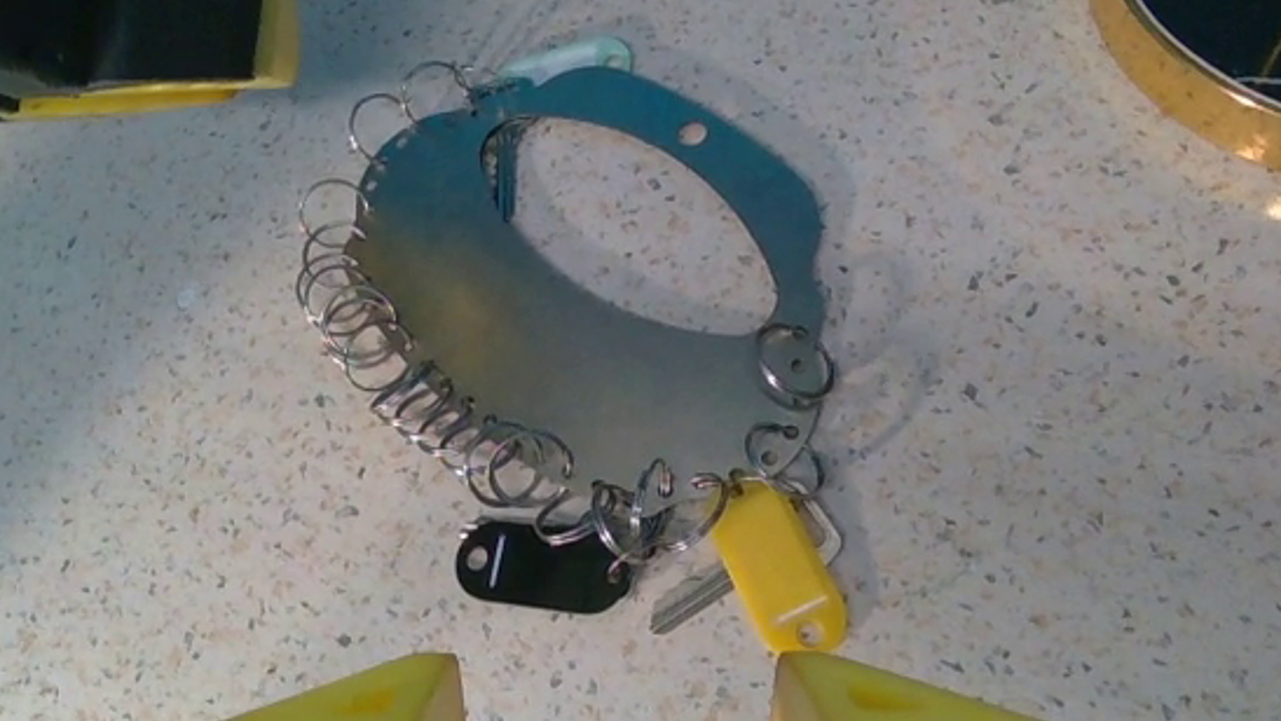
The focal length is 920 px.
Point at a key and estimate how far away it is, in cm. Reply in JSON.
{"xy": [706, 586], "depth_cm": 23.4}
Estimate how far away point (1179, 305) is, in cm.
23.0
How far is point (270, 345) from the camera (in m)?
0.298
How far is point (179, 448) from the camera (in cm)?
29.2
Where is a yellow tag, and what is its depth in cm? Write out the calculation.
Position in the image: (790, 595)
Edge pixels: (739, 591), (816, 552)
Span in the image = sqrt((816 - 739)**2 + (591 - 552)**2) = 86 px
Actual span ~ 2.1 cm
Distance from the camera = focal length * actual span / span in the image = 920 * 2.1 / 86 = 22.5 cm
